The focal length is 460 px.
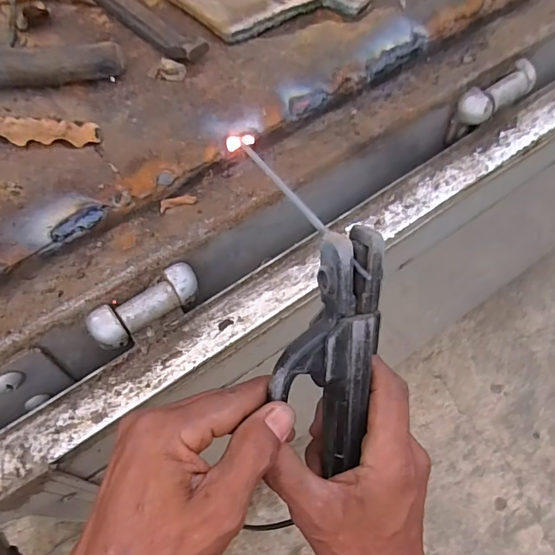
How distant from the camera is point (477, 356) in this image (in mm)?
1619

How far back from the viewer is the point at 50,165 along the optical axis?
14.42 inches

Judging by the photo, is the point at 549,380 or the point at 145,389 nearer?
the point at 145,389

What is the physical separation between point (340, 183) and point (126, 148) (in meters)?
0.17

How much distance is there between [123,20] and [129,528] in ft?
1.39

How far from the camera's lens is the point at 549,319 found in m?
1.72

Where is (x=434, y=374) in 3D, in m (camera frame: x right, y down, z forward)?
(0.538, 0.350, 1.578)

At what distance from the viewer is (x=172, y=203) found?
36.5cm

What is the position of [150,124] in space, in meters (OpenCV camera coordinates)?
(-0.099, -0.112, 0.387)

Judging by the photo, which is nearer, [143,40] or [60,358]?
[60,358]

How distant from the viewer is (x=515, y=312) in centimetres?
172.6

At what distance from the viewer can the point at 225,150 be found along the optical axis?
1.243 feet

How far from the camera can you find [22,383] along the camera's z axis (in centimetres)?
32.2

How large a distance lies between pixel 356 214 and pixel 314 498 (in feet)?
0.85

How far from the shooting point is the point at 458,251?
1.84 metres

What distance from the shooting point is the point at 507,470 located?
1416mm

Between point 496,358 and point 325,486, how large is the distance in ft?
5.12

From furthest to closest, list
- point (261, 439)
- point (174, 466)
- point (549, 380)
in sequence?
point (549, 380), point (261, 439), point (174, 466)

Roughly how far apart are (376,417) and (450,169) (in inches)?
11.54

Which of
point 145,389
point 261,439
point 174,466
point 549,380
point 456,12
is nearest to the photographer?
point 174,466

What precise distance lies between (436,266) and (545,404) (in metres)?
0.62

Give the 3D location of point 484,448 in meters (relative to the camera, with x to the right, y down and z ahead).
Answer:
(0.671, 0.566, 1.448)
